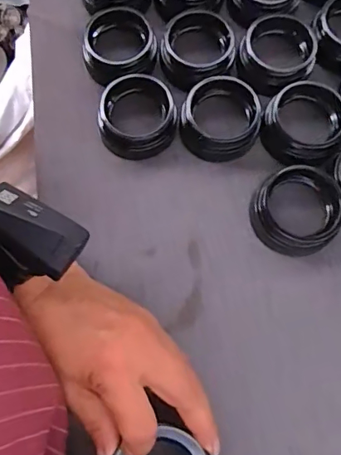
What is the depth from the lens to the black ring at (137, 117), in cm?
40.6
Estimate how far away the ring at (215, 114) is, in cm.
40.2
